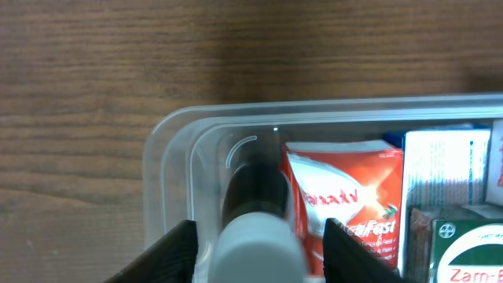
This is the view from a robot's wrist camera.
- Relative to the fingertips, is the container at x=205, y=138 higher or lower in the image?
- The container at x=205, y=138 is higher in the image.
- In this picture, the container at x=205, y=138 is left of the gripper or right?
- The answer is left.
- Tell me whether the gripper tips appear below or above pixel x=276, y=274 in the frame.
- The gripper tips appear above pixel x=276, y=274 in the frame.
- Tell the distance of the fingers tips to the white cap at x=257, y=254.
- That's about 2.6 centimetres.
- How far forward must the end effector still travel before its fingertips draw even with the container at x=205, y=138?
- That'd be 9.9 centimetres.
